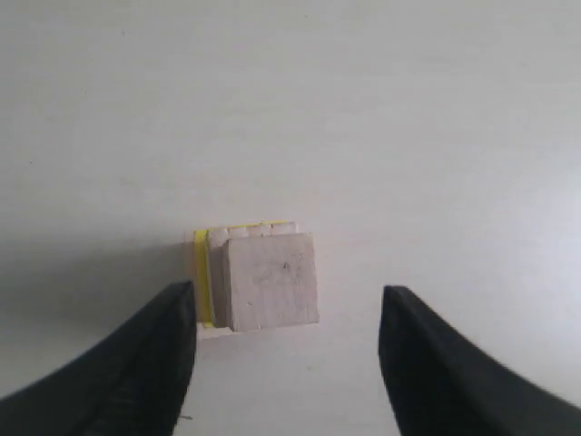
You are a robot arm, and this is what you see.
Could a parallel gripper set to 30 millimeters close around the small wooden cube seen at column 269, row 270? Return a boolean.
false
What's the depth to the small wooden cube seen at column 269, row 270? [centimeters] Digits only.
19.8
